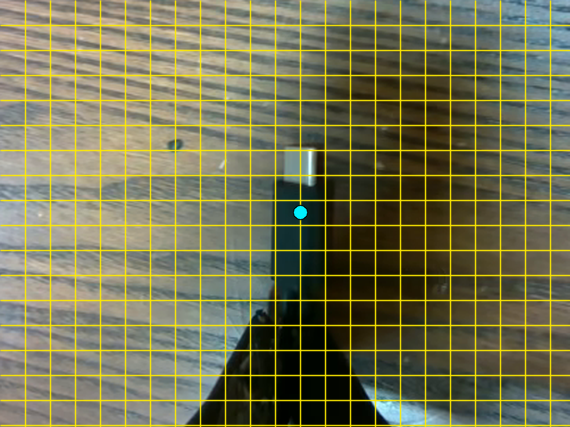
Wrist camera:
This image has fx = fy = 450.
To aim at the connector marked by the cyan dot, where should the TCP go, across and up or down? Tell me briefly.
Approximately 0.0 cm to the right and 3.3 cm up.
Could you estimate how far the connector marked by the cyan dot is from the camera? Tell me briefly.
7.9 cm, roughly.
